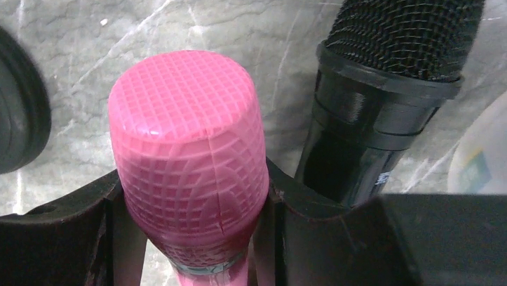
**Question:** Is the list [the pink microphone at (188,140), the black microphone at (394,50)] already sorted by image x from smallest to largest, with x growing rightward?
**Answer:** yes

**Question:** To make more packing room between the gripper and the black microphone at (394,50), which direction should the black microphone at (394,50) be pushed, as seen from the camera, right or left?
**Answer:** right

**Question:** If the items were listed from top to bottom as they appear in the image, would the pink microphone at (188,140) come after the black microphone at (394,50)?
**Answer:** yes

